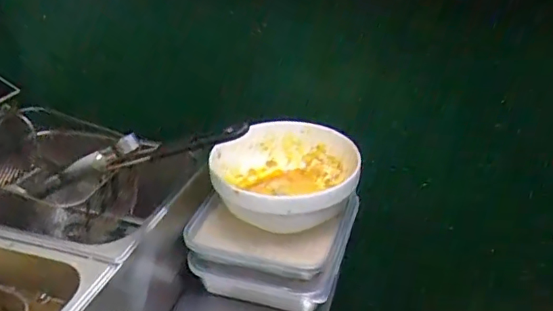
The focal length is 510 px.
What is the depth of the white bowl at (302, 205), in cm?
71.2
